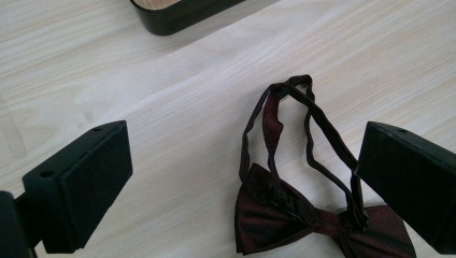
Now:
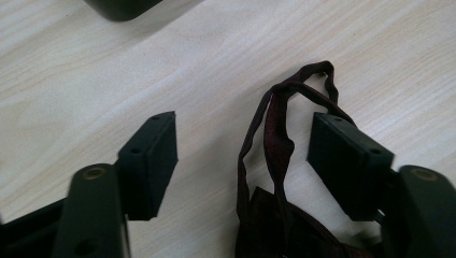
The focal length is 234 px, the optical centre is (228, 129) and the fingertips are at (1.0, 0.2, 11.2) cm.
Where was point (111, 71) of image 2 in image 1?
[150, 69]
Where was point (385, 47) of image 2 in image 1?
[349, 71]
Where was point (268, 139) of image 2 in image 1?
[266, 120]
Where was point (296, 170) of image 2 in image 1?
[283, 154]
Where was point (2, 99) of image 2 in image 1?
[63, 82]
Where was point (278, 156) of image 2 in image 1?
[271, 132]
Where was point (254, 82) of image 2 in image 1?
[255, 86]
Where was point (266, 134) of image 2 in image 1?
[264, 117]
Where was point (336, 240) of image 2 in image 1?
[311, 205]
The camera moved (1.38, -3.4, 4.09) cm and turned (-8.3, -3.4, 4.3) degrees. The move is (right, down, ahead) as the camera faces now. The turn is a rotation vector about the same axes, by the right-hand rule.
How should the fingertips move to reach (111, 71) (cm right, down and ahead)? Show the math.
In image 1: (150, 69)
Lens distortion: small
Without the rotation = (150, 69) rotated by (8.3, 3.4, -4.3) degrees = (156, 39)
Disparity in x = 156 - 111 = 45 px
Pixels from centre = 156 - 228 = -72 px
Depth = (focal length * move right - pixels from centre * move ahead) / disparity = (234 * 1.38 - (-72) * 4.09) / 45 = (322.92 - (-294.48)) / 45 = 617.4 / 45 = 13.7 cm
Right of the camera = (x - centre x) * depth / focal length = (111 - 228) * 13.7 / 234 = -6.8 cm
Down from the camera = (y - centre y) * depth / focal length = (71 - 129) * 13.7 / 234 = -3.4 cm
Offset = (right, down, depth) - fingertips = (-6.8, -3.4, 13.7) - (1.0, 0.2, 11.2) = (-7.8, -3.6, 2.5) cm
Is that point where the fingertips would close? no
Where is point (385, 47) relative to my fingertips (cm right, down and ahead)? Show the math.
In image 1: (349, 71)
Lens distortion: small
Without the rotation = (349, 71) rotated by (8.3, 3.4, -4.3) degrees = (368, 20)
Disparity in y = 20 - 47 = -27 px
Pixels from centre = 20 - 129 = -109 px
Depth = (focal length * move down - pixels from centre * move ahead) / disparity = (234 * (-3.4) - (-109) * 4.09) / (-27) = (-795.6 - (-445.81)) / (-27) = -349.79 / (-27) = 13.0 cm
Right of the camera = (x - centre x) * depth / focal length = (385 - 228) * 13.0 / 234 = 8.7 cm
Down from the camera = (y - centre y) * depth / focal length = (47 - 129) * 13.0 / 234 = -4.6 cm
Offset = (right, down, depth) - fingertips = (8.7, -4.6, 13.0) - (1.0, 0.2, 11.2) = (7.7, -4.8, 1.8) cm
Is that point where the fingertips would close? no
